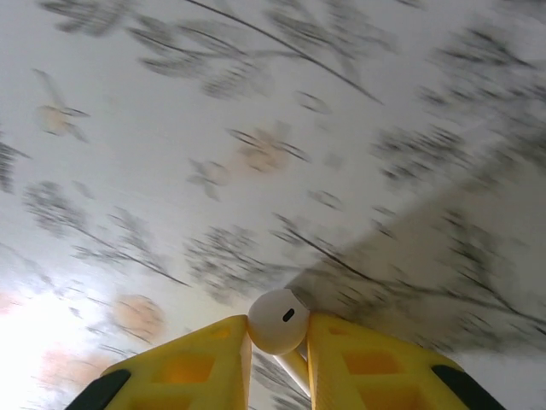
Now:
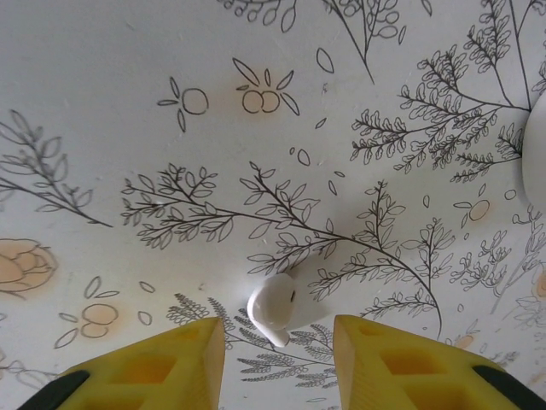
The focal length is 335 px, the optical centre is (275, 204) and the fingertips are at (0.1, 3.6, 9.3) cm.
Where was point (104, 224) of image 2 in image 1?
[182, 282]
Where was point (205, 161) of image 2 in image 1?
[236, 220]
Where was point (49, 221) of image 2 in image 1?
[150, 282]
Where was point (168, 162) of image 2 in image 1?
[208, 226]
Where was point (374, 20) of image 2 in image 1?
[347, 45]
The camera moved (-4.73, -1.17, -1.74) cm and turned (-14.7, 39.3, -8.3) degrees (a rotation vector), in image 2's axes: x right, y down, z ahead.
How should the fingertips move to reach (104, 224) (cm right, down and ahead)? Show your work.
Match in image 1: (182, 282)
Lens distortion: small
With the camera's turn undone = (182, 282) rotated by (14.7, -39.3, 8.3) degrees = (-203, 165)
Disparity in x = -203 − 104 = -307 px
Pixels from centre = -203 − 275 = -478 px
Depth = (focal length × move right − pixels from centre × move ahead) ÷ disparity = (335 × (-4.73) − (-478) × (-1.74)) ÷ (-307) = (-1584.55 − 831.72) ÷ (-307) = -2416.27 ÷ (-307) = 7.9 cm
Right of the camera = (x − centre x) × depth ÷ focal length = (104 − 275) × 7.9 ÷ 335 = -4.0 cm
Down from the camera = (y − centre y) × depth ÷ focal length = (224 − 204) × 7.9 ÷ 335 = 0.5 cm
From the fingertips = (right, down, depth) − fingertips = (-4.0, 0.5, 7.9) − (0.1, 3.6, 9.3) = (-4.1, -3.1, -1.4) cm
Between the fingers? no
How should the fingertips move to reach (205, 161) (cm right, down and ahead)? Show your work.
Match in image 1: (236, 220)
Lens distortion: small
With the camera's turn undone = (236, 220) rotated by (14.7, -39.3, 8.3) degrees = (-74, 85)
Disparity in x = -74 − 205 = -279 px
Pixels from centre = -74 − 275 = -349 px
Depth = (focal length × move right − pixels from centre × move ahead) ÷ disparity = (335 × (-4.73) − (-349) × (-1.74)) ÷ (-279) = (-1584.55 − 607.26) ÷ (-279) = -2191.81 ÷ (-279) = 7.9 cm
Right of the camera = (x − centre x) × depth ÷ focal length = (205 − 275) × 7.9 ÷ 335 = -1.7 cm
Down from the camera = (y − centre y) × depth ÷ focal length = (161 − 204) × 7.9 ÷ 335 = -1.0 cm
From the fingertips = (right, down, depth) − fingertips = (-1.7, -1.0, 7.9) − (0.1, 3.6, 9.3) = (-1.8, -4.6, -1.4) cm
Between the fingers? no
